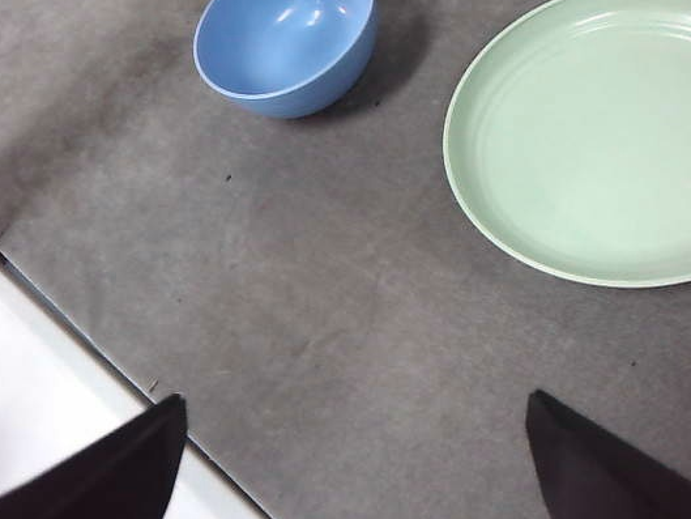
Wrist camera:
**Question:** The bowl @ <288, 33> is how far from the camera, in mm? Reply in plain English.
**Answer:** From the viewpoint of this photo, the bowl @ <288, 33> is 471 mm away.

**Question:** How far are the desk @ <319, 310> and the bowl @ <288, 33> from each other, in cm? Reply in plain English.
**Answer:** In the real scene, the desk @ <319, 310> and the bowl @ <288, 33> are separated by 23.6 cm, point to point.

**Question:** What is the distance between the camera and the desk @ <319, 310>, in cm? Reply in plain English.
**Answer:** The estimated depth of the desk @ <319, 310> from the camera is 36.8 cm.

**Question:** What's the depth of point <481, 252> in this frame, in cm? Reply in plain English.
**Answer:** In this image, the depth of point <481, 252> is roughly 34.8 cm.

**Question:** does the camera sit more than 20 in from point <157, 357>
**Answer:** no

